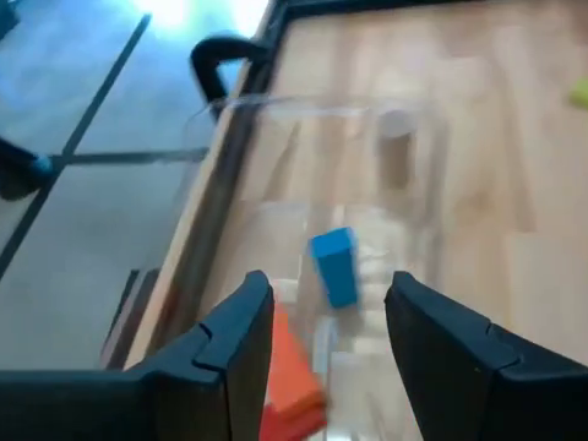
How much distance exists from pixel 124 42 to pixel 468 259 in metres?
2.579

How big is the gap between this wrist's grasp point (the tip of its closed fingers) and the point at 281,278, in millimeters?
205

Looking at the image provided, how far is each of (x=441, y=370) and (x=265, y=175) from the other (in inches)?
12.43

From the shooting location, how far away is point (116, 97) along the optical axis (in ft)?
6.644

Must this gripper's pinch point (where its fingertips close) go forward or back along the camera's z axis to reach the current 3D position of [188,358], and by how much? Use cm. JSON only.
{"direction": "back", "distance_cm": 4.8}

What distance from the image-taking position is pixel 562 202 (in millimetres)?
301

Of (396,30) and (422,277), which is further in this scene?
(396,30)

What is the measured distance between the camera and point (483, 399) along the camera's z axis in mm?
61

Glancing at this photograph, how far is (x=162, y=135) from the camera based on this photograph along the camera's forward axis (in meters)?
1.784

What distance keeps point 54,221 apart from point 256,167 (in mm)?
1547

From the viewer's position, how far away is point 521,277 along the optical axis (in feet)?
0.903

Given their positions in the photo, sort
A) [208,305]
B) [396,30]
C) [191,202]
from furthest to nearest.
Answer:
[396,30] > [191,202] > [208,305]

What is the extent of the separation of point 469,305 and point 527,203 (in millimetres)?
99

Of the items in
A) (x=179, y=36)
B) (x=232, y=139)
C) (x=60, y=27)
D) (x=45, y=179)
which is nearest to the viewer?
(x=232, y=139)

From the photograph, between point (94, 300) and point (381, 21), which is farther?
point (94, 300)

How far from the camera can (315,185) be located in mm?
359

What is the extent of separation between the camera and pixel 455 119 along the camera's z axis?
369 millimetres

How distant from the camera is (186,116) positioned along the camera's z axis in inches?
71.79

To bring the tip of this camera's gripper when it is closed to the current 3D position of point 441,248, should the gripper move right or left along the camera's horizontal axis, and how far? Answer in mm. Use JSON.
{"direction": "right", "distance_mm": 102}

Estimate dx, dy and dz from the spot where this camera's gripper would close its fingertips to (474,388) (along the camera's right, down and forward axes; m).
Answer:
(0.019, 0.007, -0.046)

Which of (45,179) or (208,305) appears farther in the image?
(45,179)

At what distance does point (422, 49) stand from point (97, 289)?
1322mm

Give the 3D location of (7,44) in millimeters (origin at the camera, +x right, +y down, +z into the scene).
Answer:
(-1930, -1186, 2646)

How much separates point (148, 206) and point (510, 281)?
1.469 metres

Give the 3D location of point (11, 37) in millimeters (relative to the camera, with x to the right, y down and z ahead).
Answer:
(-1944, -1261, 2701)

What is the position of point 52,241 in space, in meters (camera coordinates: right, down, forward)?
(-0.953, 0.084, 1.545)

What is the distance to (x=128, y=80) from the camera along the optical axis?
2.095 metres
